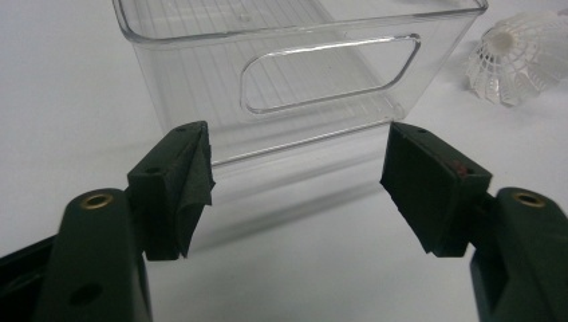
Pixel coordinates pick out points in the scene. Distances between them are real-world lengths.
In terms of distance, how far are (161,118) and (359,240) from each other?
10.7 cm

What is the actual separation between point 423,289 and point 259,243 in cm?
8.0

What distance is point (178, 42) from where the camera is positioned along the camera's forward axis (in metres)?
0.09

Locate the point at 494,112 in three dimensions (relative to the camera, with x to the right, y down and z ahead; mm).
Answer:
(159, -36, 215)

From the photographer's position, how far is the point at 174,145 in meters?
0.09

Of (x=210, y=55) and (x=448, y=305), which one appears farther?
(x=448, y=305)

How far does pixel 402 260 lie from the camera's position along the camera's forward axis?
0.14 meters

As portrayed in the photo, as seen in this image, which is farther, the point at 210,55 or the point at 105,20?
the point at 105,20

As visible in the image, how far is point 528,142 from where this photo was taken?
0.20m

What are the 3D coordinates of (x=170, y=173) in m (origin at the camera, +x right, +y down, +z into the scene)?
(-0.029, 0.003, 0.075)

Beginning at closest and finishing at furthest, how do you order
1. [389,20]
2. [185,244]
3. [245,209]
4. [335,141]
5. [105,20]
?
[185,244]
[389,20]
[245,209]
[335,141]
[105,20]

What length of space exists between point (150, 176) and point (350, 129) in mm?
137

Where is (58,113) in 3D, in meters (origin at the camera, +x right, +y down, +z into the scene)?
(-0.125, -0.026, 0.160)

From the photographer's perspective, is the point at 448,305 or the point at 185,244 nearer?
the point at 185,244

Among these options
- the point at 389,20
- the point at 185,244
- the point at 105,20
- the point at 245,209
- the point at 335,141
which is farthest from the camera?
the point at 105,20

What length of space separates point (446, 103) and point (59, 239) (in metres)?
0.23

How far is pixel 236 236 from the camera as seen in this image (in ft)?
0.45

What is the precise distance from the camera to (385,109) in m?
0.18

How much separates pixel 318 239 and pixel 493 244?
0.08 m

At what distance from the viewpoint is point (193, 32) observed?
0.21m

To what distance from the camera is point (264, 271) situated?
12.9 cm

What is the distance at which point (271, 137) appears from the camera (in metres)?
0.17

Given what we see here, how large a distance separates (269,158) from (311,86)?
0.222ft
